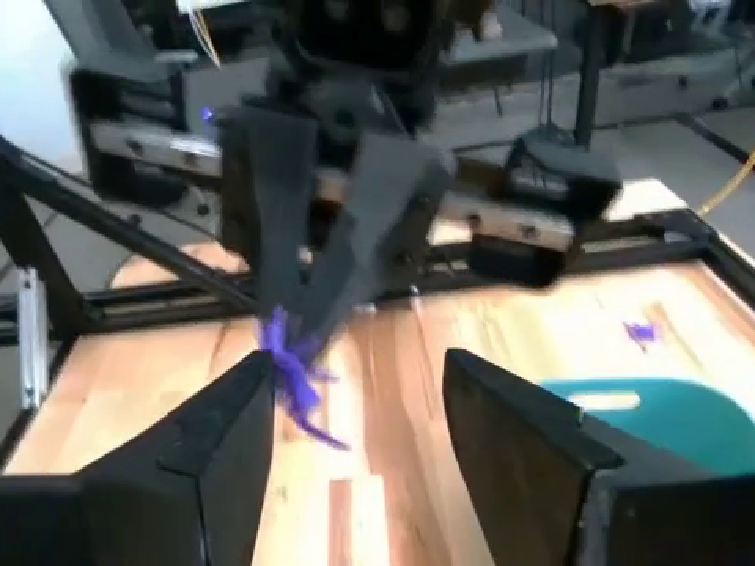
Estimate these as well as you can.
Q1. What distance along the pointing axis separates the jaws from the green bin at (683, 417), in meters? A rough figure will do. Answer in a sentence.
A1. For the fingertips to be even with the green bin at (683, 417), the arm must advance 0.19 meters.

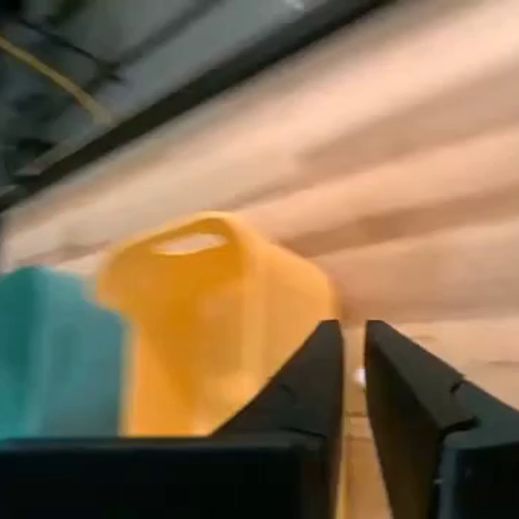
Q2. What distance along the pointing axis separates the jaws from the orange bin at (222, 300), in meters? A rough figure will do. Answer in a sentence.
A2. For the fingertips to be even with the orange bin at (222, 300), the arm must advance 0.19 meters.

